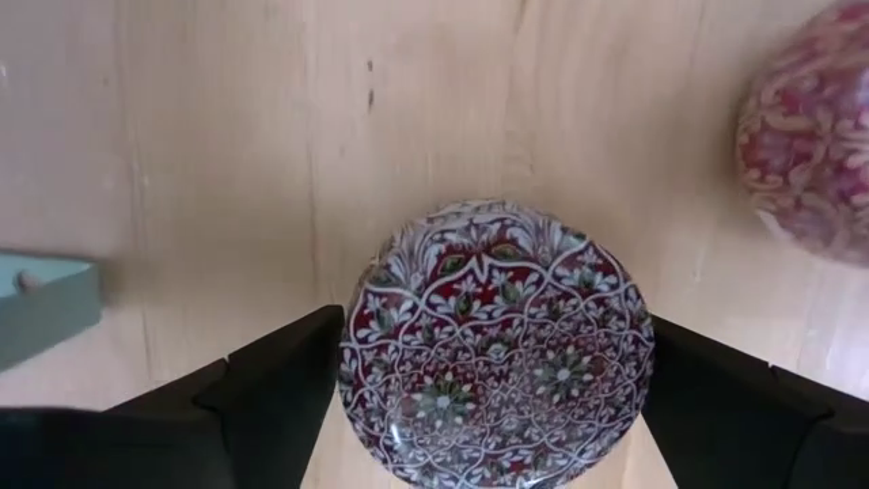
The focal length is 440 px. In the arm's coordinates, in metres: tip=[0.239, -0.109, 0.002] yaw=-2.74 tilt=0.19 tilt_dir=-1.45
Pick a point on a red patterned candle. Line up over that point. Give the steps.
Red patterned candle: pixel (497, 344)
Going straight down, the gripper lands at: (479, 325)
Gap right in the picture ≈ 0.000 m
Gap up in the picture ≈ 0.004 m
Picture right, in the arm's axes = (cos(yaw), sin(yaw)) = (cos(-2.74), sin(-2.74)) = (-0.920, -0.391)
Picture up, in the arm's axes = (-sin(yaw), cos(yaw)) = (0.391, -0.920)
Move = gap right × picture right + gap up × picture up = 0.000 × (-0.920, -0.391) + 0.004 × (0.391, -0.920) = (0.002, -0.004) m
Goal = tip + move = (0.239, -0.109) + (0.002, -0.004) = (0.241, -0.113) m
Distance to move = √(0.002² + (-0.004)²) = 0.004 m
Already lined up (within 0.02 m)? 0.004 < 0.02, so yes
